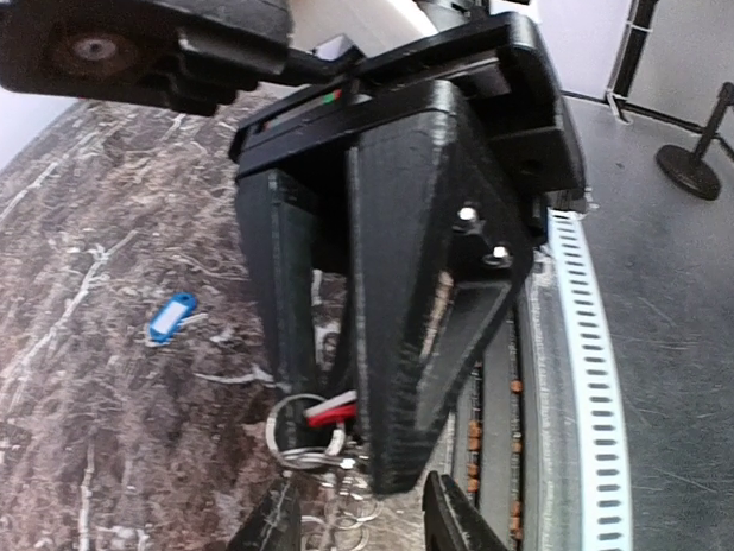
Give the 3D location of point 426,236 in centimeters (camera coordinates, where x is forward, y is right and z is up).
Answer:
(7.4, 1.1, 0.7)

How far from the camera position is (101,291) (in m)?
0.312

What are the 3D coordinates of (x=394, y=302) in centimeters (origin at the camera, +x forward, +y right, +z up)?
(7.7, 0.5, -0.5)

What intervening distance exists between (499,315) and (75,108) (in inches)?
32.54

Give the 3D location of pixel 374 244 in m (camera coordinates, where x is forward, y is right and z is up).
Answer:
(0.078, 0.001, 0.006)

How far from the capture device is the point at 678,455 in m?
0.216

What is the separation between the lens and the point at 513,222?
0.102m

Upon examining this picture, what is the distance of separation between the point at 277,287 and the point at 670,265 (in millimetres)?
409

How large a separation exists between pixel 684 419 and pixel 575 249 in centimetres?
18.2

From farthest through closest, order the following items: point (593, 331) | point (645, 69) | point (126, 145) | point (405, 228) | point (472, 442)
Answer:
point (645, 69) > point (126, 145) > point (593, 331) > point (472, 442) > point (405, 228)

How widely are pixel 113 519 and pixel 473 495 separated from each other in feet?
0.751

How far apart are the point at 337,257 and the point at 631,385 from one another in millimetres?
268

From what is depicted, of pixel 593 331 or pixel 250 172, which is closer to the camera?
pixel 250 172

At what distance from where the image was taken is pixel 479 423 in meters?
0.249

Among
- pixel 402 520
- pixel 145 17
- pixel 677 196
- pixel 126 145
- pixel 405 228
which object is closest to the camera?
pixel 145 17

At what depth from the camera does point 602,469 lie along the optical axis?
0.218m

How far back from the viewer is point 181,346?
280mm

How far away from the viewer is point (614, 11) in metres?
0.463

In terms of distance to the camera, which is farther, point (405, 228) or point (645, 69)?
point (645, 69)

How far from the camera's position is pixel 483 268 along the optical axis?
105mm

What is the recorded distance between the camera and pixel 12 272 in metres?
0.324

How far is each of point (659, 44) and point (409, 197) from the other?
2.588ft

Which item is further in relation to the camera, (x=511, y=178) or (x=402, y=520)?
(x=402, y=520)
